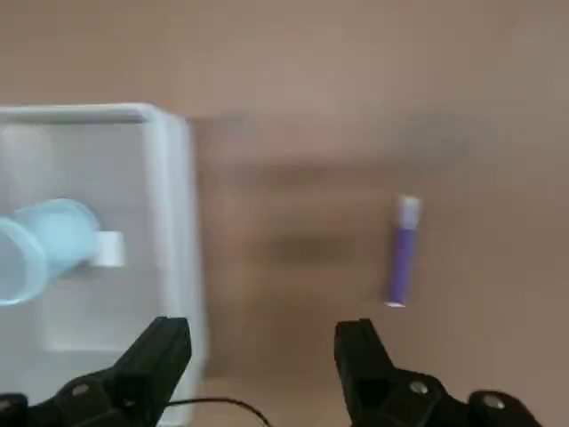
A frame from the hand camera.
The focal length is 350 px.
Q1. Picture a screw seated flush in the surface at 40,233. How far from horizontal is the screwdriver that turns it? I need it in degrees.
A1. 6°

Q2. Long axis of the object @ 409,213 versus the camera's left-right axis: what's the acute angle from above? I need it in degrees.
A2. 87°

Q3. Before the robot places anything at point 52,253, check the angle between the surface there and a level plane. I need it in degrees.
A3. 84°

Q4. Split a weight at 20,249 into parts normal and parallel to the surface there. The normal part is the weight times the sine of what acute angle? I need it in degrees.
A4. 84°

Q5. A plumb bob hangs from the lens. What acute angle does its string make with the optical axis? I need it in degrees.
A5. 15°

